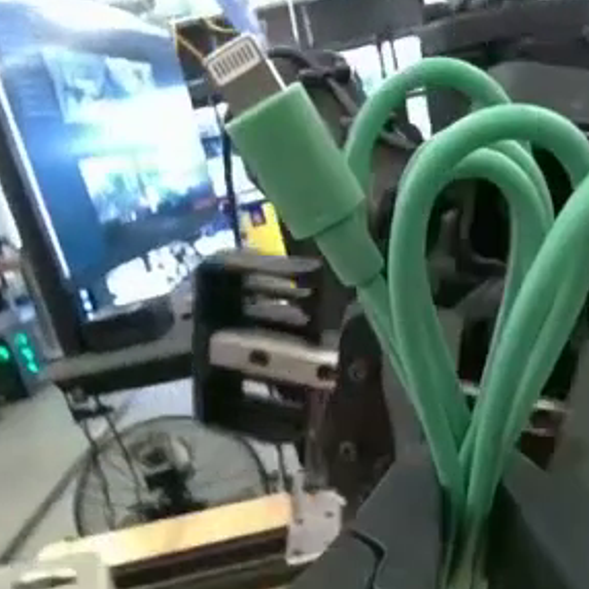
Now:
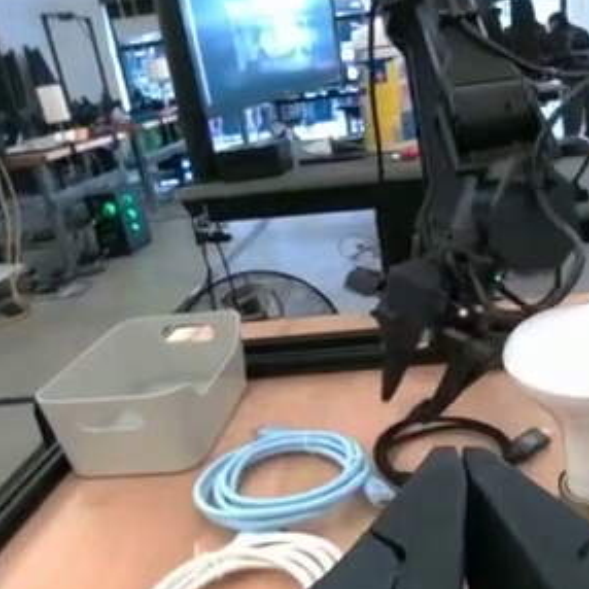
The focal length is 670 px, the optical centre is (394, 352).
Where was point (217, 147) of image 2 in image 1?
[81, 316]
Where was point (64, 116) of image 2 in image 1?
out of view
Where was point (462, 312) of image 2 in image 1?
hidden
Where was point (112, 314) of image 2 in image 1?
[9, 469]
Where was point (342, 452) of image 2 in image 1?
out of view
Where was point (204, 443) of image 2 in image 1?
out of view
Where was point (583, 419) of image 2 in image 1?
out of view
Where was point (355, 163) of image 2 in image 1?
hidden
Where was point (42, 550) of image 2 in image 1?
out of view
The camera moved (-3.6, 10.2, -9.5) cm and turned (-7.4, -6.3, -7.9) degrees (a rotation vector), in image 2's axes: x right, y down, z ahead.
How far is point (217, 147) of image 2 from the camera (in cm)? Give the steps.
Same point in image 1: (81, 316)
Lens distortion: small
Without the rotation = (81, 316) rotated by (7.4, 6.3, 7.9) degrees = (175, 195)
Disparity in y = 195 − 147 = 48 px
Pixels from centre = 195 − 352 = -157 px
Depth = (focal length × move down − pixels from centre × move ahead) / disparity = (670 × 10.2 − (-157) × (-9.5)) / 48 = (6834 − 1491.5) / 48 = 5342.5 / 48 = 111.3 cm
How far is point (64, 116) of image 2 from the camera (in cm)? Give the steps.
Same point in image 1: out of view, so can't triangulate
Estimated depth ≈ 435.7 cm
